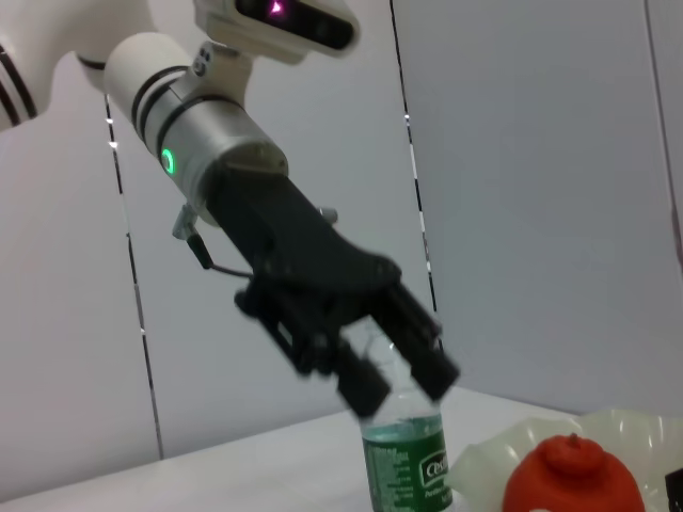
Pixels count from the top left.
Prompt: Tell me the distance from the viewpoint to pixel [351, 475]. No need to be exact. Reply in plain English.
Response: I'd estimate 63 centimetres.

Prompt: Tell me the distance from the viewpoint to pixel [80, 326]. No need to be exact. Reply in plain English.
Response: I'd estimate 77 centimetres.

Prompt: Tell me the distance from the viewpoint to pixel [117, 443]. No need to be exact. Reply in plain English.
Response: I'd estimate 78 centimetres.

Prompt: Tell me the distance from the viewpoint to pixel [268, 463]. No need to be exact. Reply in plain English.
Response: I'd estimate 71 centimetres.

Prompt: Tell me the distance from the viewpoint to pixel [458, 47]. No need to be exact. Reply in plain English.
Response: I'd estimate 83 centimetres.

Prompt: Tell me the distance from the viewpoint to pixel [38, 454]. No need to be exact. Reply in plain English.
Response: I'd estimate 74 centimetres.

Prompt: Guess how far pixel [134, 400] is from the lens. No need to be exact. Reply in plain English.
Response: I'd estimate 79 centimetres.

